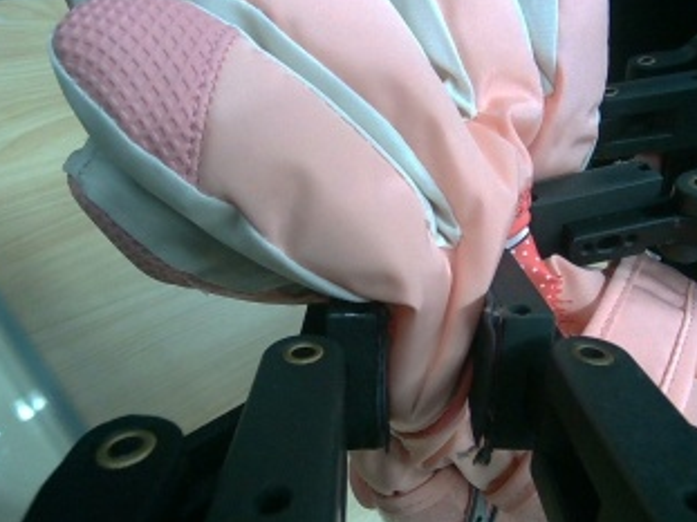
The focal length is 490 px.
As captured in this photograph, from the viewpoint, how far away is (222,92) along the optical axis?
0.07m

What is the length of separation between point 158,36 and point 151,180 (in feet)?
0.07

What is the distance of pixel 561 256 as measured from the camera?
10.7 centimetres

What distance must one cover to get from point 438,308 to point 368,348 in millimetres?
14

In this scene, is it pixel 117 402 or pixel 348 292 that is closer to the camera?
pixel 348 292

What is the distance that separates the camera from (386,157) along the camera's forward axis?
8.0 cm

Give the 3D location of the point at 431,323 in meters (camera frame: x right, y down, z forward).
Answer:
(0.015, 0.011, 0.085)

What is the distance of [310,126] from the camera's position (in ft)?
0.25

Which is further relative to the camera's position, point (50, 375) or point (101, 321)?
point (101, 321)

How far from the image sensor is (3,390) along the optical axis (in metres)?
0.24

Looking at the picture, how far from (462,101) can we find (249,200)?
0.04 meters

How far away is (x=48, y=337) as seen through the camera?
10.41 inches

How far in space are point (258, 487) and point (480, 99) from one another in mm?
73

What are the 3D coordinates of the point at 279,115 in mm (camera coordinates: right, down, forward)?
(-11, -23, 76)

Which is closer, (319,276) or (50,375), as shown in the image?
(319,276)

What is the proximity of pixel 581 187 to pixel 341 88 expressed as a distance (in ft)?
0.20

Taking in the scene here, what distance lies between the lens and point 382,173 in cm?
7.9

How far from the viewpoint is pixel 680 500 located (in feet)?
0.14

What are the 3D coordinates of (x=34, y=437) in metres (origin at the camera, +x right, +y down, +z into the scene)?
(-0.150, 0.085, 0.239)

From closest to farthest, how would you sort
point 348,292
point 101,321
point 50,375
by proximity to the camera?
point 348,292
point 50,375
point 101,321

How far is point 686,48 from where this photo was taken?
5.91 inches

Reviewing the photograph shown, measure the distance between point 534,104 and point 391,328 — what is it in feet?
0.16

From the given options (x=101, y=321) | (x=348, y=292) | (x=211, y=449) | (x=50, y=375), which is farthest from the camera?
(x=101, y=321)
